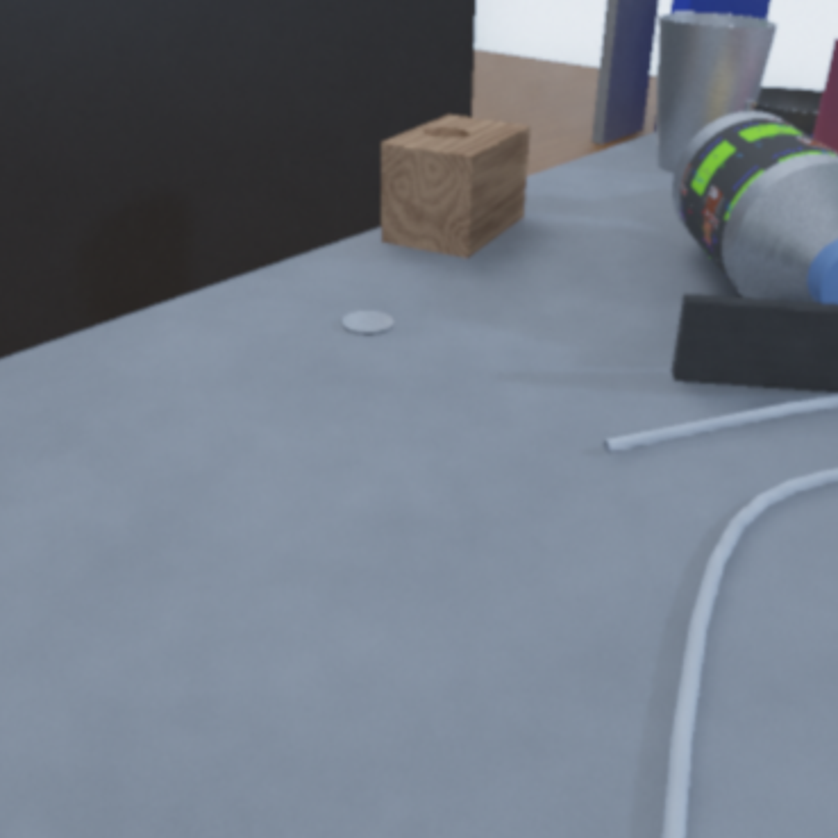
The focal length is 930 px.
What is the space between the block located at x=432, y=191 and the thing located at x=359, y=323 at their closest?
Roughly 8.3 cm.
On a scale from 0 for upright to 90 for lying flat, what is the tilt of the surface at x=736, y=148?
Roughly 52°.
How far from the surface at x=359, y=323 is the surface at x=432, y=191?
Roughly 10.3 cm.
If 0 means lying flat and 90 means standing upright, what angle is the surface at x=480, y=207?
Roughly 90°.
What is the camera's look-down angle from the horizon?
Roughly 29°.
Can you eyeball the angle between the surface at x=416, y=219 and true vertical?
Roughly 0°.
